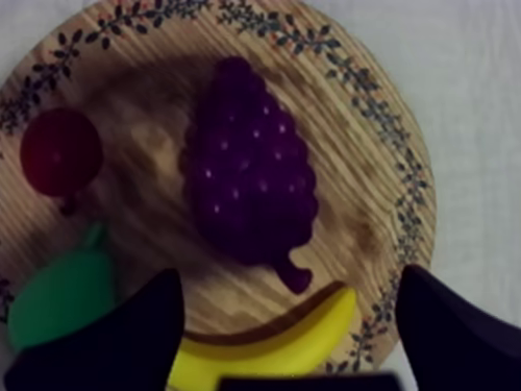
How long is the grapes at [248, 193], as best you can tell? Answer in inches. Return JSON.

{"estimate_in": 4.7}

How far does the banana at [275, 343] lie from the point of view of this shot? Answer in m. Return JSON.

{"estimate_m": 0.245}

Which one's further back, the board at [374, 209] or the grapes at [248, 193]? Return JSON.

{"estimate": "board"}

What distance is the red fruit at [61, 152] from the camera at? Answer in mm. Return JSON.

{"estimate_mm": 188}

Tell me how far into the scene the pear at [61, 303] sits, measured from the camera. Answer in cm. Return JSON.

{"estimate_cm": 18.7}

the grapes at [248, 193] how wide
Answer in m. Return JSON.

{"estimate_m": 0.070}

